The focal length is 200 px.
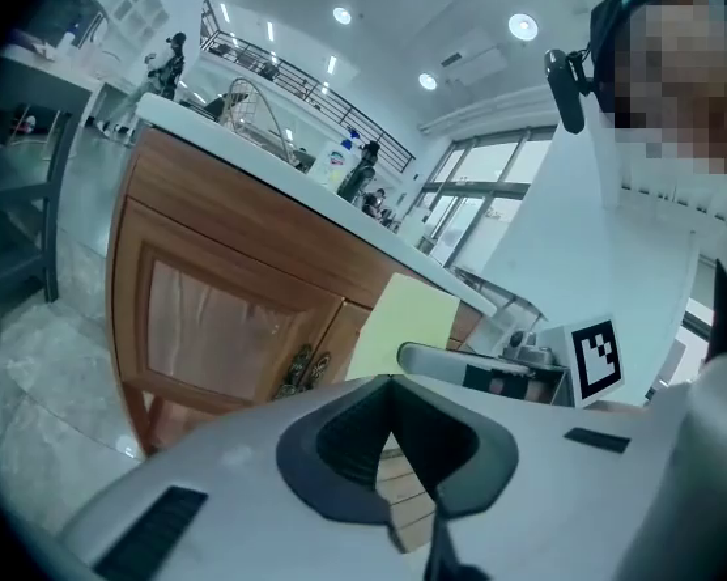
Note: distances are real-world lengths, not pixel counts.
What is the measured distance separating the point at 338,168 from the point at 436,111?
669.3 centimetres

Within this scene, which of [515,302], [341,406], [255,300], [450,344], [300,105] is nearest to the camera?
[341,406]

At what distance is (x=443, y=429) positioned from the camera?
0.066 meters

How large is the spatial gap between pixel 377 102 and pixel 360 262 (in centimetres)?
655.0

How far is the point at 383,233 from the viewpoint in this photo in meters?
0.218

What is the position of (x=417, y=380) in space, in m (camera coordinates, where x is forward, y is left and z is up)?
(0.098, -0.028, -0.048)

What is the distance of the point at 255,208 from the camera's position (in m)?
0.174

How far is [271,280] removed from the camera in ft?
0.687

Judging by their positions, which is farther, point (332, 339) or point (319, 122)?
point (319, 122)

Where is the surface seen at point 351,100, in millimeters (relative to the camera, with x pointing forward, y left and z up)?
(4051, 478, 5128)

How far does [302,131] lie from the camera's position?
427.3 centimetres

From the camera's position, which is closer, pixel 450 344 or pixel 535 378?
pixel 535 378

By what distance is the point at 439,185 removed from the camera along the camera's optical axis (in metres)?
4.471

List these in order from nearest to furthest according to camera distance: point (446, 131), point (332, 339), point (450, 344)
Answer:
point (332, 339), point (450, 344), point (446, 131)

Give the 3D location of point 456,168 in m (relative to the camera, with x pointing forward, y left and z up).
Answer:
(4.118, -2.309, 3.098)

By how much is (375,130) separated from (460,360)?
6.552 metres

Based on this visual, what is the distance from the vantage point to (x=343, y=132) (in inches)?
180.97

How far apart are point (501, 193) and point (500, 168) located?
29.06 inches

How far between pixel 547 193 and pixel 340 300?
10.846 ft

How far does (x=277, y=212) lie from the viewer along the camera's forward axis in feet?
0.595

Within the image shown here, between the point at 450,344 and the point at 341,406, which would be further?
the point at 450,344

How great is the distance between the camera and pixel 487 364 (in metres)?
0.125

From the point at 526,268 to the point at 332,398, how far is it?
275.9cm
